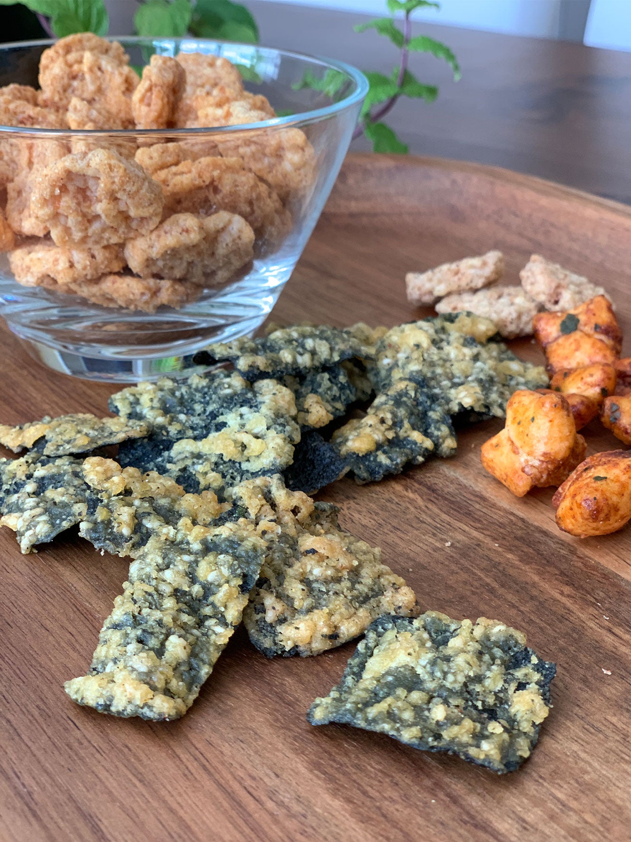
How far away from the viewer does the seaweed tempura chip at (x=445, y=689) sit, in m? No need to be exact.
I'd estimate 0.26 metres.
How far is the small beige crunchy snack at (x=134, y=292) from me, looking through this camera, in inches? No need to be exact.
It's 13 inches away.
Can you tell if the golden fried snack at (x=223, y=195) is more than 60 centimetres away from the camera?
Nope
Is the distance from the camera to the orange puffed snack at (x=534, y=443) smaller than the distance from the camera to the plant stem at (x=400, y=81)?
Yep
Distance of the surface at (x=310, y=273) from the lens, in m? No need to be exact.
It's 0.41 metres away.
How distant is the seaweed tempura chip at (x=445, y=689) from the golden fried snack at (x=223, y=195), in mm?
About 131 millimetres, straight-line.
